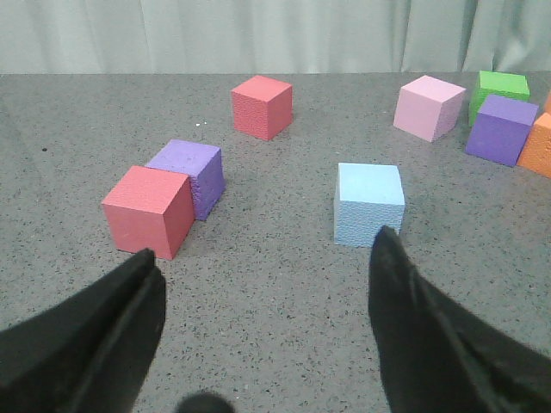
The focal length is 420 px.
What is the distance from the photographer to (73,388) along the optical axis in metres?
0.07

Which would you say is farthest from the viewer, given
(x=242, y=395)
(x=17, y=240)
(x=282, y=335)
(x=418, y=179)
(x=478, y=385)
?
(x=418, y=179)

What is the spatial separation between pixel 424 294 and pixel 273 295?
0.983 feet

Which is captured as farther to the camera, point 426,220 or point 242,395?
point 426,220

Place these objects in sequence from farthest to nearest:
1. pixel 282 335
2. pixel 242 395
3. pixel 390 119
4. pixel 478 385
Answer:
1. pixel 390 119
2. pixel 282 335
3. pixel 242 395
4. pixel 478 385

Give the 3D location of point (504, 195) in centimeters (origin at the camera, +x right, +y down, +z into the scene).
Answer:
(26.0, 0.9, 48.4)

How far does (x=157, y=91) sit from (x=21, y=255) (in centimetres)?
36.8

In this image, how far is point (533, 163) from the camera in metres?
0.52

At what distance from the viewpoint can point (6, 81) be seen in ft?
2.41

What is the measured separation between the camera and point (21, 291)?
0.38m

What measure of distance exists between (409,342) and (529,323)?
1.073 ft

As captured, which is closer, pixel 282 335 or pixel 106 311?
pixel 106 311

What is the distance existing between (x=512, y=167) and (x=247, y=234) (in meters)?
0.34

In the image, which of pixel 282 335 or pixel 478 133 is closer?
pixel 282 335

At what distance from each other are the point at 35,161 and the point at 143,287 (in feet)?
1.73

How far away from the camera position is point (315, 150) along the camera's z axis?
22.13 inches

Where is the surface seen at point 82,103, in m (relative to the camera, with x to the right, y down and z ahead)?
(-0.306, -0.132, 0.670)

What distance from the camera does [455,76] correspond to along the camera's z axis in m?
0.74

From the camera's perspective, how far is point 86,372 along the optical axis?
75 millimetres

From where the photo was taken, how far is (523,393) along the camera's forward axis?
0.06 meters

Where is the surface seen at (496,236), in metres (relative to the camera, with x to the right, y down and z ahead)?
(0.224, 0.050, 0.433)

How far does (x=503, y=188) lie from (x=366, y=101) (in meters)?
0.25

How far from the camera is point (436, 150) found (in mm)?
559
